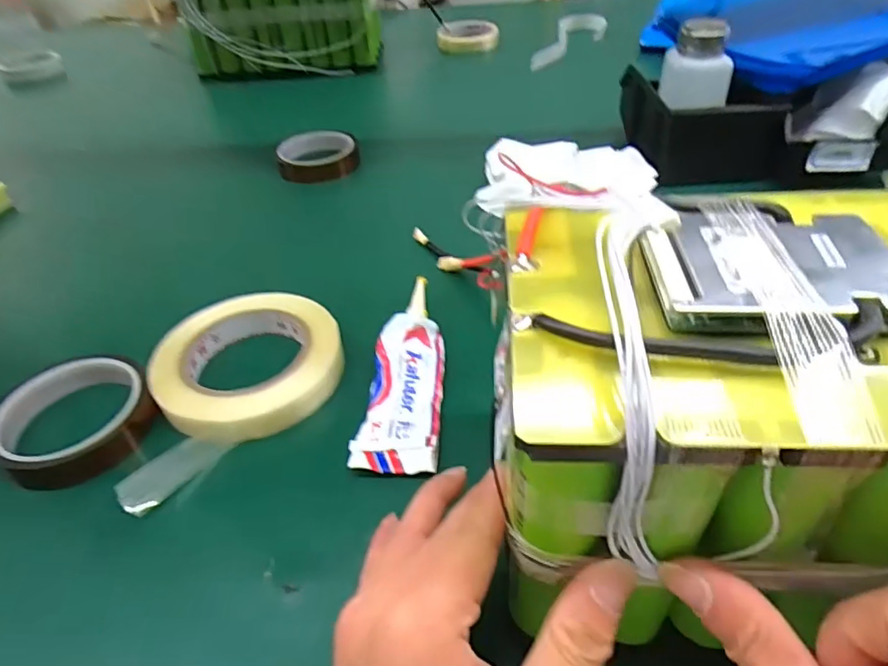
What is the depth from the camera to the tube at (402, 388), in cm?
37.1
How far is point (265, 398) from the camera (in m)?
0.359
